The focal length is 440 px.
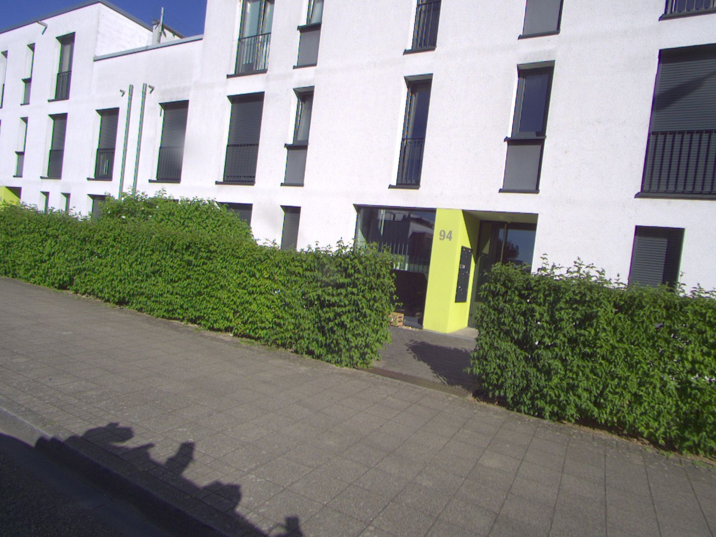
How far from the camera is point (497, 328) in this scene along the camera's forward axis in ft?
15.9

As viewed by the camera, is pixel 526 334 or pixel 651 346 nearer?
pixel 651 346

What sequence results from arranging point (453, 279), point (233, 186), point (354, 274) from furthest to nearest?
point (233, 186) > point (453, 279) > point (354, 274)

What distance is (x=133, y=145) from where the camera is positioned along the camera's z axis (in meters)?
14.7

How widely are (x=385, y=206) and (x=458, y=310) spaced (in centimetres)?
267

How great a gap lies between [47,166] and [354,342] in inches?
697

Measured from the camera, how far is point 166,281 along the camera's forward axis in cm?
773

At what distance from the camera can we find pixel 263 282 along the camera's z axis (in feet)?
21.7

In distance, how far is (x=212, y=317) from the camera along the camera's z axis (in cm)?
714

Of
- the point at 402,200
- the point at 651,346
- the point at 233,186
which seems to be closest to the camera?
the point at 651,346

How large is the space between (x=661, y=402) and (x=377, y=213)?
818cm

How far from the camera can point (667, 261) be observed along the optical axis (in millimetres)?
7099

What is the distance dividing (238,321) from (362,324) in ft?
7.47

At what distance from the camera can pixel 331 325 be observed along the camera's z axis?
223 inches

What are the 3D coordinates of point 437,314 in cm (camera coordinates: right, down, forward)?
(164, 91, 894)

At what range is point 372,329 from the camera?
578 centimetres

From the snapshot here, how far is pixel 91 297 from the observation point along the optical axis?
9484mm

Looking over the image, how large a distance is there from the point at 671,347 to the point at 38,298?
10038 millimetres

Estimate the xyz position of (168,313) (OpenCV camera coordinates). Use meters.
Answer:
(-3.24, 0.75, 7.77)

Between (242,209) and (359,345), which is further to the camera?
(242,209)

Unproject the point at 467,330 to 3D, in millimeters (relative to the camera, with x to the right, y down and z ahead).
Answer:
(2445, 1325, 9690)

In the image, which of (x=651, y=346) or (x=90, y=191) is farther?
(x=90, y=191)

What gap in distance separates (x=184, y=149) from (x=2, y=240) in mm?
4922
